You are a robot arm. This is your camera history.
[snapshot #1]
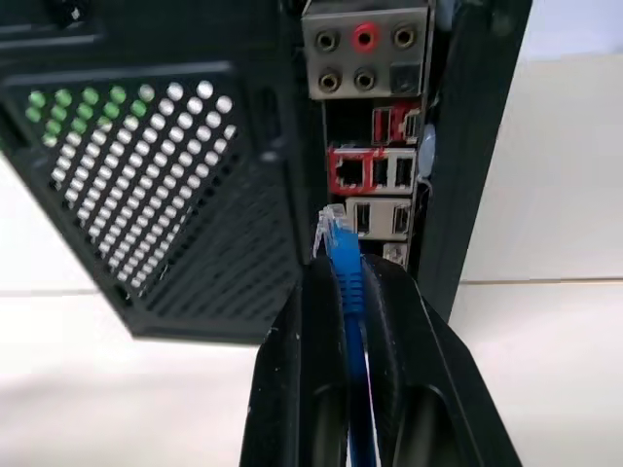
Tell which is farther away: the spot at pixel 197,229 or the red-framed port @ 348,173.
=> The spot at pixel 197,229
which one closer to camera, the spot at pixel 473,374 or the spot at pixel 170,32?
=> The spot at pixel 473,374
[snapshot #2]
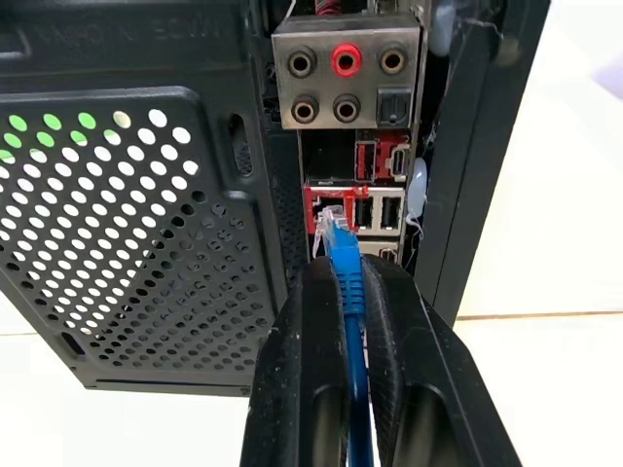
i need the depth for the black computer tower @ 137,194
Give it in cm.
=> 12.7cm
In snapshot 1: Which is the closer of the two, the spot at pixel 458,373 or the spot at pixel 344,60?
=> The spot at pixel 458,373
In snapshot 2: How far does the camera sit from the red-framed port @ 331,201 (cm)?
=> 13.3cm
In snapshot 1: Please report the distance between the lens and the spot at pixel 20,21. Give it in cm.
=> 12.2cm
